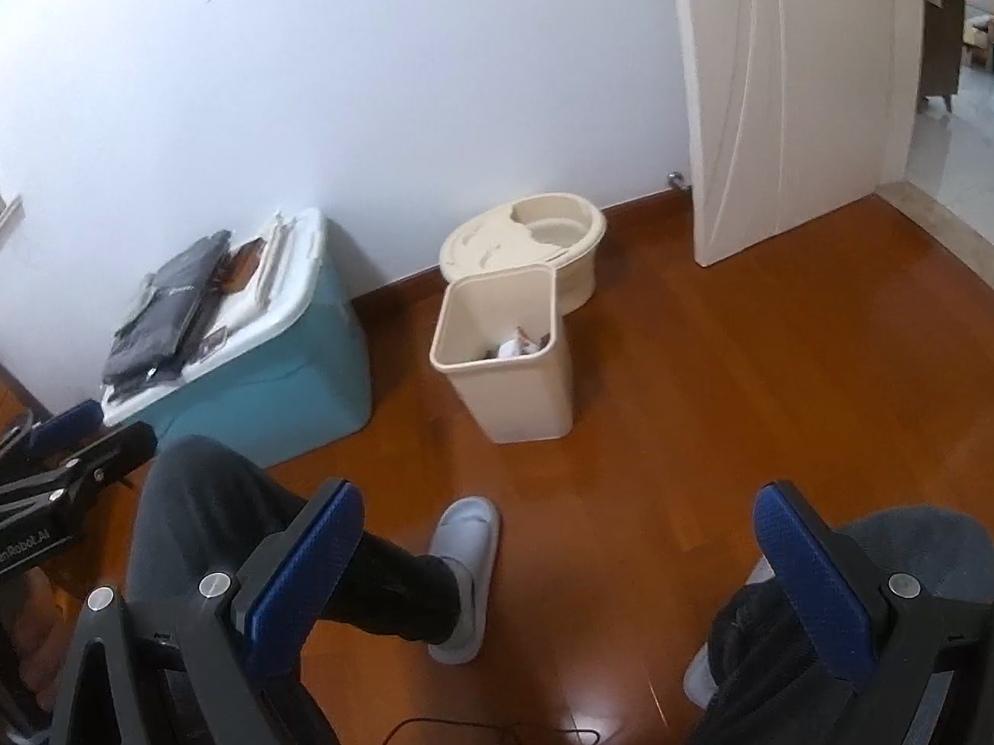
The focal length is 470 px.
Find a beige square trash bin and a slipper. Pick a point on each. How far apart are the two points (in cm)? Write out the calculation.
Beige square trash bin: at (517, 399), depth: about 78.7 cm
Slipper: at (467, 534), depth: about 72.4 cm
Gap in the image plane: about 23.5 cm
Depth gap = 78.7 - 72.4 = 6.3 cm
Total distance = sqrt(gap in the image plane^2 + depth gap^2) = sqrt(23.5^2 + 6.3^2) = 24.3 cm
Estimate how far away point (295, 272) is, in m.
0.79
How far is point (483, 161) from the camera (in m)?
1.07
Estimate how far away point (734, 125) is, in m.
0.90
